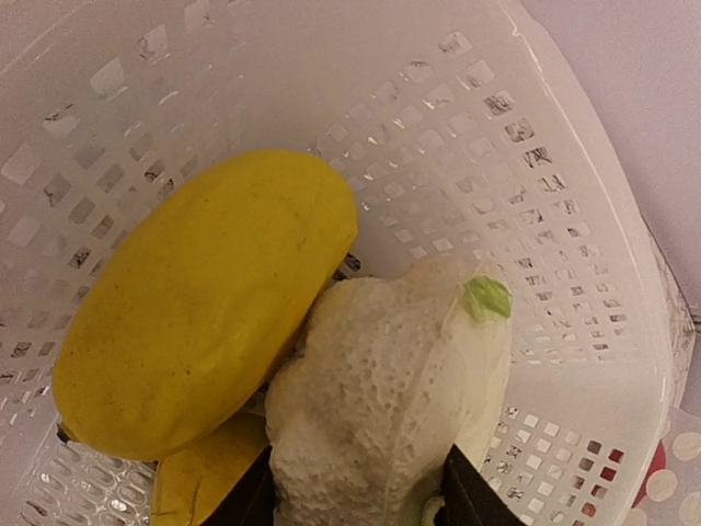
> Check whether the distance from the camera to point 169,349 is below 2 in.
Nope.
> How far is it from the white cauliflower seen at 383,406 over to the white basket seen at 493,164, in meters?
0.078 m.
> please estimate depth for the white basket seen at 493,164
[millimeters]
106 mm.
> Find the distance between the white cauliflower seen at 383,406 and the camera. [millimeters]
75 mm.
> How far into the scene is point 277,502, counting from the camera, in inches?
3.0 in.
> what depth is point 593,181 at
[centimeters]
9.3 cm.
